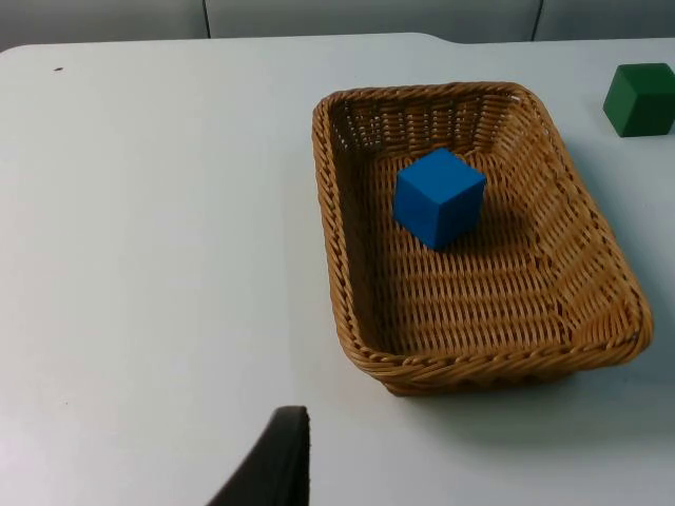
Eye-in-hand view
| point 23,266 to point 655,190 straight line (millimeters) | 545 |
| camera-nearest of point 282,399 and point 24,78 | point 282,399 |
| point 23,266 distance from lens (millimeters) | 524 |
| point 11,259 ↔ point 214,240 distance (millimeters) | 163 |
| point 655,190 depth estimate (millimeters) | 586 |
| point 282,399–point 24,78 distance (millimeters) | 491 |
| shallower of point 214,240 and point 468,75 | point 214,240 |
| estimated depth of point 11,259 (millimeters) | 529 |
